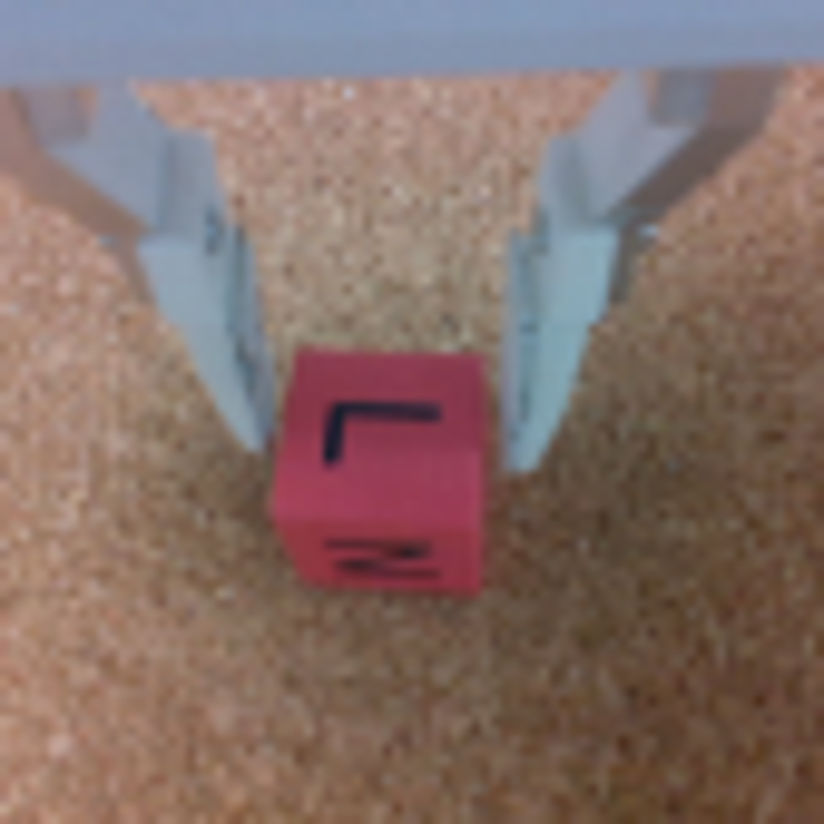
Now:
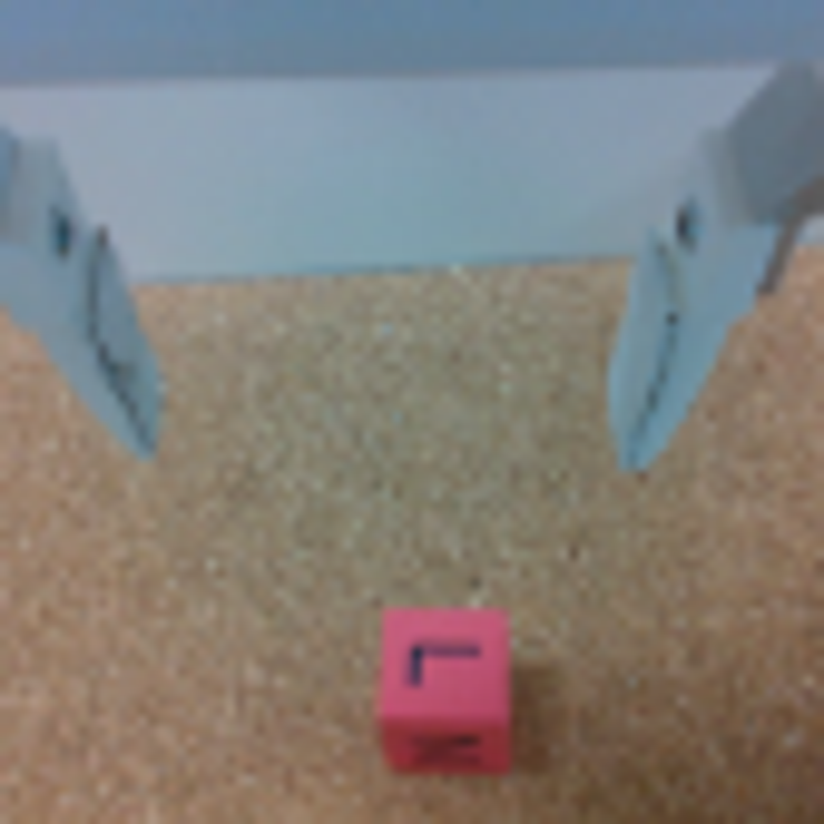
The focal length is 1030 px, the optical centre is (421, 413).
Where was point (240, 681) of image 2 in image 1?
[96, 454]
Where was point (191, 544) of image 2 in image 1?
[38, 260]
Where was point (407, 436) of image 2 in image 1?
[359, 114]
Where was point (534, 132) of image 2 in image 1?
out of view
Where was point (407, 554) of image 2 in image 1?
[350, 280]
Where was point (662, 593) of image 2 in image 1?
[724, 340]
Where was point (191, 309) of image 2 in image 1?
out of view
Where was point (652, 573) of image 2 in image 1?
[711, 312]
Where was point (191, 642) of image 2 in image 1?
[28, 397]
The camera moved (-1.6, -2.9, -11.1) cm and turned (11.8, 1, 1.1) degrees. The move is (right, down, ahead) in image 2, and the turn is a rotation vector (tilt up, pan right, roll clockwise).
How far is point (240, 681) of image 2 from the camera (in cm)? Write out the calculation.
Match in image 1: (96, 454)
Lens distortion: small
With the camera's turn undone = (96, 454) rotated by (-11.8, -1, -1.1) degrees = (69, 679)
Disparity in x = 69 - 240 = -171 px
Pixels from centre = 69 - 421 = -352 px
Depth = (focal length * move right - pixels from centre * move ahead) / disparity = (1030 * (-1.6) - (-352) * (-11.1)) / (-171) = (-1648 - 3907.2) / (-171) = -5555.2 / (-171) = 32.5 cm
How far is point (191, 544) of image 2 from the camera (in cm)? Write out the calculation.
Match in image 1: (38, 260)
Lens distortion: small
With the camera's turn undone = (38, 260) rotated by (-11.8, -1, -1.1) degrees = (20, 481)
Disparity in x = 20 - 191 = -171 px
Pixels from centre = 20 - 421 = -401 px
Depth = (focal length * move right - pixels from centre * move ahead) / disparity = (1030 * (-1.6) - (-401) * (-11.1)) / (-171) = (-1648 - 4451.1) / (-171) = -6099.1 / (-171) = 35.7 cm
